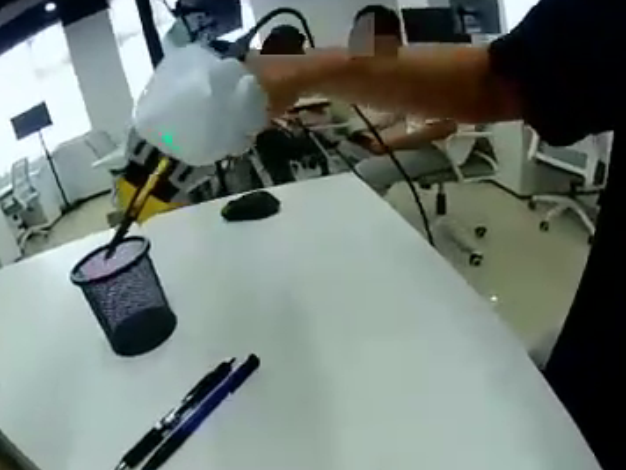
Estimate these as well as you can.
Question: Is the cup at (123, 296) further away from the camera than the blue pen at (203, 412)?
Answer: yes

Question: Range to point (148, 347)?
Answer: Measured from the camera, point (148, 347) is 338 mm away.

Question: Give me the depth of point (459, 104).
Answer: The camera sees point (459, 104) at a depth of 322 mm.

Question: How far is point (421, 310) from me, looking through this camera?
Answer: Point (421, 310) is at a depth of 346 mm.

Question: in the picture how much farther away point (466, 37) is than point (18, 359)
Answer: Along the optical axis, point (466, 37) is offset behind point (18, 359) by 2362 mm.

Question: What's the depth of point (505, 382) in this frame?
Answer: Point (505, 382) appears at a camera distance of 251 mm.

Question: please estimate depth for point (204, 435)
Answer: From the lens, point (204, 435) is about 240 mm away.

